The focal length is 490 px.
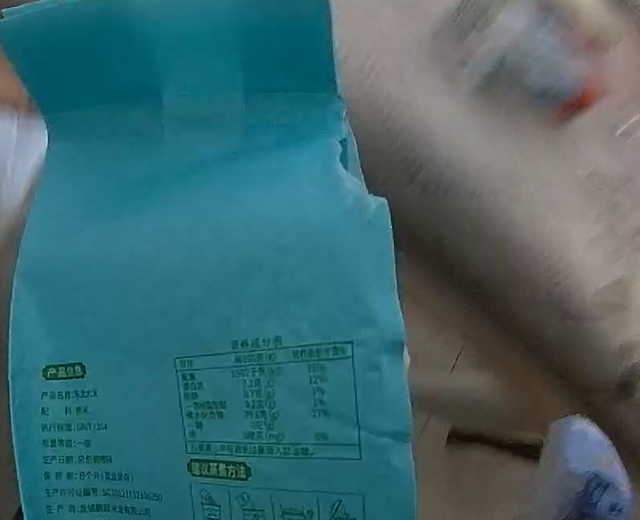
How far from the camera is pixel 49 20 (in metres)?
0.09

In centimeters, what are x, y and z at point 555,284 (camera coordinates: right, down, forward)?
(12.0, 0.7, 22.9)

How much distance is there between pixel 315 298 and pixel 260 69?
5.4 cm

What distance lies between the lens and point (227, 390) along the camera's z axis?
85mm

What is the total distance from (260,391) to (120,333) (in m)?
0.03

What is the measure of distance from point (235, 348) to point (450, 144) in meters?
0.16

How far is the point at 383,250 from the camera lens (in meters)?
0.09

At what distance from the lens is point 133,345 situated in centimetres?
8.6

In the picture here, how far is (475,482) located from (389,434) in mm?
1100

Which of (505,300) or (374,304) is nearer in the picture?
(374,304)

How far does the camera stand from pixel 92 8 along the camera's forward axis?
90mm

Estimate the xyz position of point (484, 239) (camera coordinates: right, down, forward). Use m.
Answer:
(0.078, -0.012, 0.224)

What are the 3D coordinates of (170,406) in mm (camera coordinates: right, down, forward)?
(-27, 26, 83)

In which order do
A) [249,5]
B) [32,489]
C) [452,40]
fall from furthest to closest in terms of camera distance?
[452,40] > [249,5] > [32,489]

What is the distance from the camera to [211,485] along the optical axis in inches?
3.15

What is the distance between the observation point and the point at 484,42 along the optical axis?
23.6 cm

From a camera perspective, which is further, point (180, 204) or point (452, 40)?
point (452, 40)

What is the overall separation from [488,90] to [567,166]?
2.33 inches

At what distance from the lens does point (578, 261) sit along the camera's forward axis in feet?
0.75

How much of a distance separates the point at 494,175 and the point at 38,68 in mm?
186

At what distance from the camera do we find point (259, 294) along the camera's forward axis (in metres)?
0.09

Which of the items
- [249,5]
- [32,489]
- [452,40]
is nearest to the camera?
[32,489]

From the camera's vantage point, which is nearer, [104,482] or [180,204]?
[104,482]
